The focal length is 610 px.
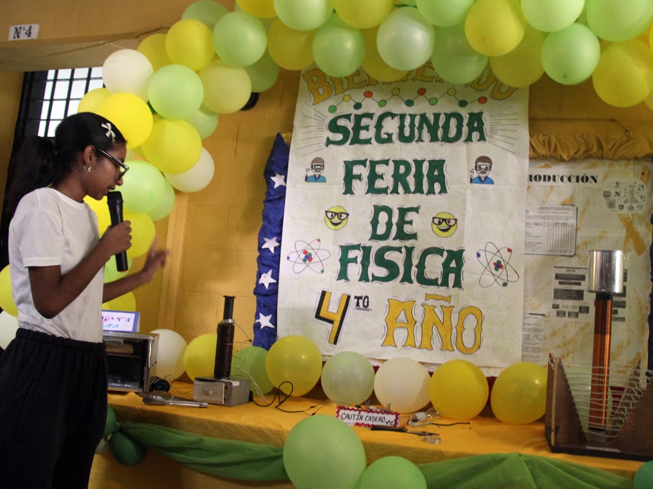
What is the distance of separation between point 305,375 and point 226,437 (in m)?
0.41

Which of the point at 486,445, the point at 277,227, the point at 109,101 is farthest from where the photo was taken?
the point at 277,227

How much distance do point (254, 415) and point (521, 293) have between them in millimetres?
1180

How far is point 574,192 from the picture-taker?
2.53 m

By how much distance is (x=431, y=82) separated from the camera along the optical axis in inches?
109

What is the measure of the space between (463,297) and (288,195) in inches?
36.8

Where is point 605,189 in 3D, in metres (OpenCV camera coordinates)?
(1.15, -0.23, 2.50)

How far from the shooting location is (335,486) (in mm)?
1822

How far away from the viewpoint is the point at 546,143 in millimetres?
2556

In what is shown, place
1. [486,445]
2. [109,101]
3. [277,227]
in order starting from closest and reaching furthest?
1. [486,445]
2. [109,101]
3. [277,227]

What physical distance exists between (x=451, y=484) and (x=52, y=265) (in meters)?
1.33

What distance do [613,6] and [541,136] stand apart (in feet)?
2.15

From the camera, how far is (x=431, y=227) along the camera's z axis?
2.67m

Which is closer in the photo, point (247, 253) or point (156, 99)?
point (156, 99)

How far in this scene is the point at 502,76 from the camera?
2.42 metres

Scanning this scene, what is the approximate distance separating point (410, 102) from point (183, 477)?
1837mm

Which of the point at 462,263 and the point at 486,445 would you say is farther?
the point at 462,263

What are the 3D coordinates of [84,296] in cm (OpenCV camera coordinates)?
(-67, 14, 171)

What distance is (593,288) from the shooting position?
2.02 metres

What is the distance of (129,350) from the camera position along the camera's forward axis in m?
2.50

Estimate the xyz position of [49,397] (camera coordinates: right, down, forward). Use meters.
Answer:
(-0.72, 0.40, 1.61)

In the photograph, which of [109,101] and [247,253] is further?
[247,253]

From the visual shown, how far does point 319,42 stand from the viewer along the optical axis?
2446 millimetres
